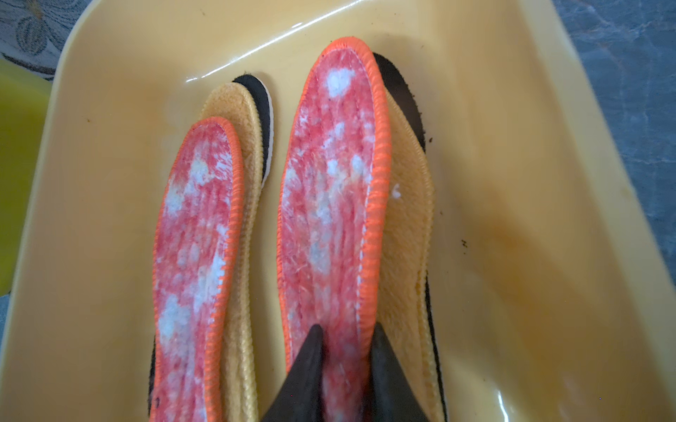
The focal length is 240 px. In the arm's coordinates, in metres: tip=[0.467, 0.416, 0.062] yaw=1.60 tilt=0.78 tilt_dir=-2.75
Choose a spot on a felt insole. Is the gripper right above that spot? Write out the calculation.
Felt insole: at (336, 172)
Where the gripper would land: (344, 340)
Gap right in the image ≈ 0.000 m
Gap up in the image ≈ 0.064 m
Image right, in the arm's axes = (cos(yaw), sin(yaw)) = (cos(1.60), sin(1.60)) = (-0.029, 1.000)
Image up, in the arm's axes = (-sin(yaw), cos(yaw)) = (-1.000, -0.029)
Move = gap right · image right + gap up · image up = 0.000 · (-0.029, 1.000) + 0.064 · (-1.000, -0.029) = (-0.064, -0.002) m
Goal = tip + move = (0.467, 0.416) + (-0.064, -0.002) = (0.403, 0.414) m
Length of the move = √((-0.064)² + (-0.002)²) = 0.064 m
Lined up (within 0.02 m)? 0.064 ≥ 0.02, so no
